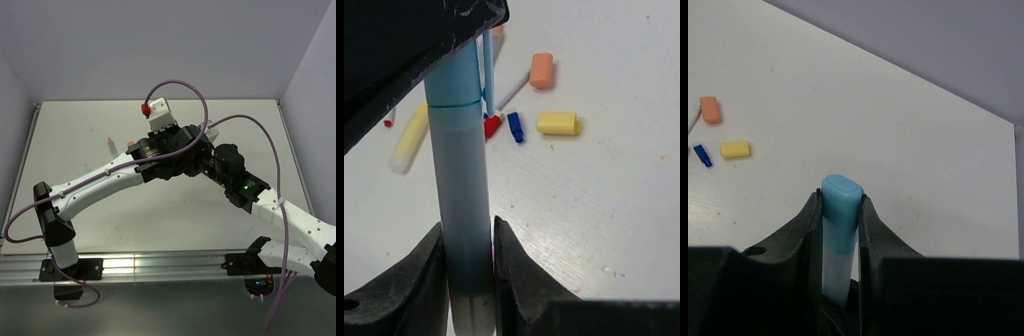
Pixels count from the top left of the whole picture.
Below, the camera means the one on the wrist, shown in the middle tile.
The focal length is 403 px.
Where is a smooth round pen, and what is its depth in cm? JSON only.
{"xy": [462, 183], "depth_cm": 11.2}
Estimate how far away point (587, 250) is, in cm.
36.7
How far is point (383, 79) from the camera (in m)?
0.08
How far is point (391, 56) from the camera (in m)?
0.08
